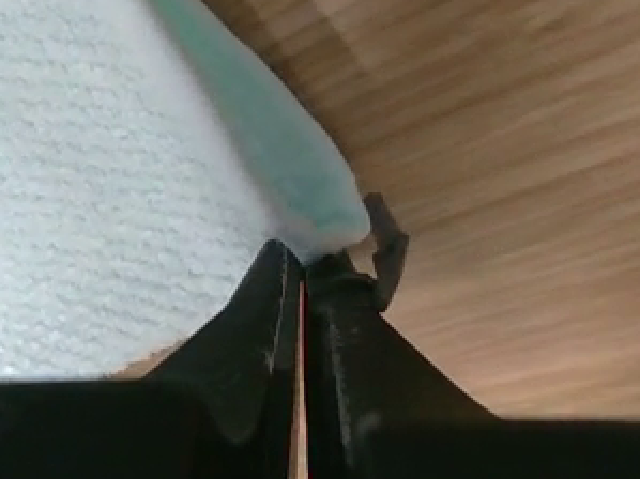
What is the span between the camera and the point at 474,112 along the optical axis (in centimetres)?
12.9

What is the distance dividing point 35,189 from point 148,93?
34 millimetres

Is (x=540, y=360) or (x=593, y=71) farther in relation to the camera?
(x=540, y=360)

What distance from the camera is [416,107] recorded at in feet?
0.433

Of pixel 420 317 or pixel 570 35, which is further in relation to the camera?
pixel 420 317

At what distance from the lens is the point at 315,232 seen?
0.145 meters

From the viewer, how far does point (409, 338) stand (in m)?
0.163

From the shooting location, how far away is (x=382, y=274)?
15.1 centimetres

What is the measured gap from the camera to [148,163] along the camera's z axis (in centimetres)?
14.7

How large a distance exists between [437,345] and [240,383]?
0.267ft

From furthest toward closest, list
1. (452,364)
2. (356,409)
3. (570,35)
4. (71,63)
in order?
(452,364) → (71,63) → (570,35) → (356,409)

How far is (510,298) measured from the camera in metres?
0.150

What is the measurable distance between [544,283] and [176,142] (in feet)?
0.223

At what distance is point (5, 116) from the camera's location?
0.149m

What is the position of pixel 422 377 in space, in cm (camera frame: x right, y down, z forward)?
(1.1, 1.4, 8.9)

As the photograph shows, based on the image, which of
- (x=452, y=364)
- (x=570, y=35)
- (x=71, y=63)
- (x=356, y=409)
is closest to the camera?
(x=356, y=409)

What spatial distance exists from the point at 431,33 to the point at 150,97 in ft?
0.159

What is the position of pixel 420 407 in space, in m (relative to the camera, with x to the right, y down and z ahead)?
(0.009, 0.016, 0.081)

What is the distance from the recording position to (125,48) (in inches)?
5.34

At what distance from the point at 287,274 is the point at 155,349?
0.057m

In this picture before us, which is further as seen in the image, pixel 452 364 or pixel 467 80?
pixel 452 364

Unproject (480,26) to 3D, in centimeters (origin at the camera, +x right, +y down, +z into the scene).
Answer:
(2.3, -3.1, 12.0)
